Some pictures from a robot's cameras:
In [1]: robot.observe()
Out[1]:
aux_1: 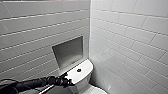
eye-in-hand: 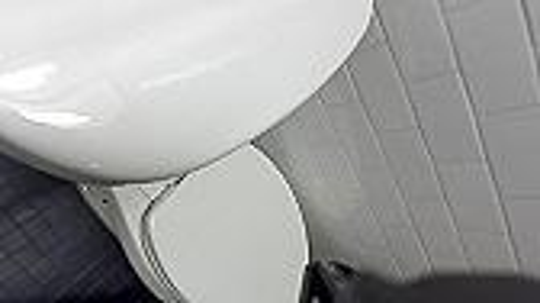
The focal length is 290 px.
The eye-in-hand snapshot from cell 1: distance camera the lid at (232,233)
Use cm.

Roughly 62.1 cm.

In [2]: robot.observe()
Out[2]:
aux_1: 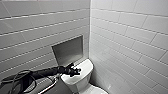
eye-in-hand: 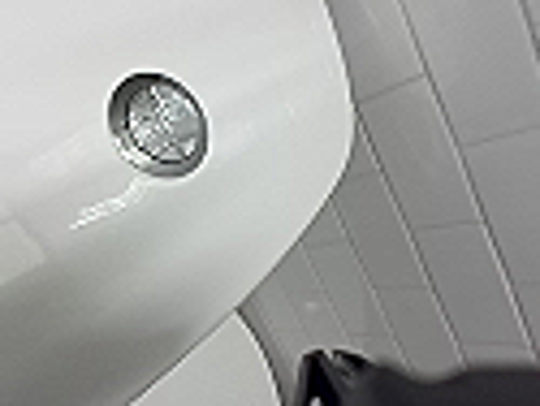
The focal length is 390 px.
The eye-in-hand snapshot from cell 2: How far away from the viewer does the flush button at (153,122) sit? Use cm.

That's 20.2 cm.

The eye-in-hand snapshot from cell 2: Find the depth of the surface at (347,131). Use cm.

It's 33.0 cm away.

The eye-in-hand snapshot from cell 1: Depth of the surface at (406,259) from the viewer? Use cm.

I'd estimate 67.6 cm.

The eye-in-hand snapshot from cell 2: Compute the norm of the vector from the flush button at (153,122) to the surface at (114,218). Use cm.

5.6 cm

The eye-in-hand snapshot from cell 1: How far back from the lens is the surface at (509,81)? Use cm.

37.9 cm or so.

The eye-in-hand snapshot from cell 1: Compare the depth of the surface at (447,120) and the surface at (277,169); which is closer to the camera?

Pretty sure it's the surface at (447,120).

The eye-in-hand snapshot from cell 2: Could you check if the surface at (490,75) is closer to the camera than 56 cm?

Yes

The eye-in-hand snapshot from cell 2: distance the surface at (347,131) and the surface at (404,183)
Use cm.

About 12.0 cm, straight-line.

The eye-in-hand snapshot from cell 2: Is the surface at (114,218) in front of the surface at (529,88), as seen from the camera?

Yes

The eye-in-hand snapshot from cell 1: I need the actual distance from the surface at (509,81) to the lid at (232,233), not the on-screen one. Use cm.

Estimated: 53.1 cm.

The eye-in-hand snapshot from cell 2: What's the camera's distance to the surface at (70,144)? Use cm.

Somewhere near 17.0 cm.

